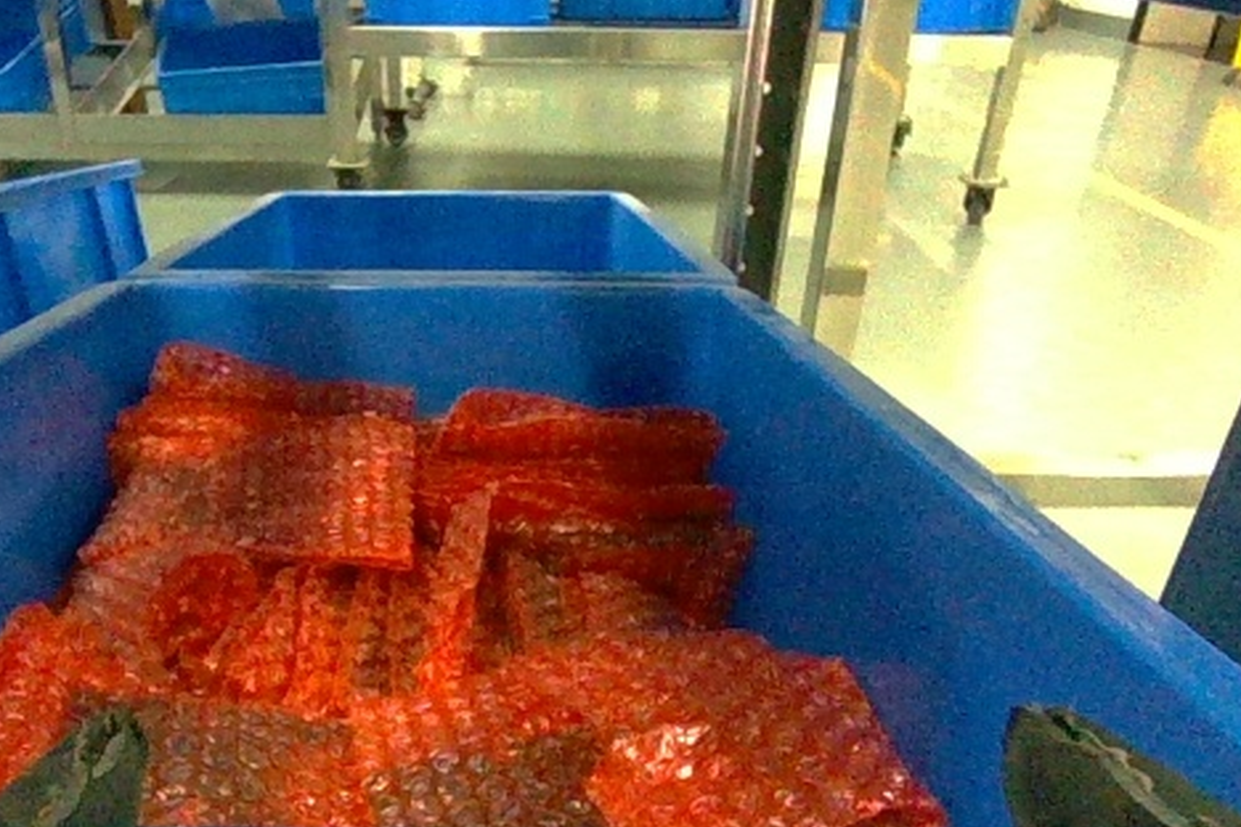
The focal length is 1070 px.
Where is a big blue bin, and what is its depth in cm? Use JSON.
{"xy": [298, 229], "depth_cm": 100.5}
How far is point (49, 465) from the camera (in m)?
0.46
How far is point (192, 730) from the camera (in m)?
0.31
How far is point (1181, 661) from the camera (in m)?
0.21
